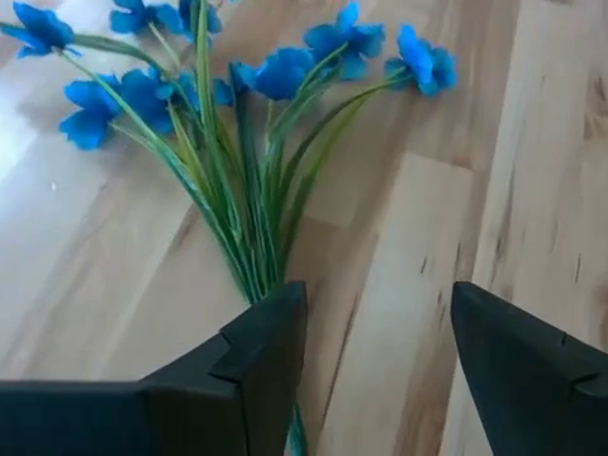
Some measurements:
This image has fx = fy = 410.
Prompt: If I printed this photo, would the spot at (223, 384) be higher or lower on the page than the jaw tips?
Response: The spot at (223, 384) is lower in the photo.

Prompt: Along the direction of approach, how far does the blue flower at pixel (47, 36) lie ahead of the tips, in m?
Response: I'd say 0.105 m.

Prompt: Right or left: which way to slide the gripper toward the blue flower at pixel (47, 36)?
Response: I'm going with left.

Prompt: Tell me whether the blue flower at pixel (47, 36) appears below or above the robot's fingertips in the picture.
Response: The blue flower at pixel (47, 36) appears above the robot's fingertips in the picture.

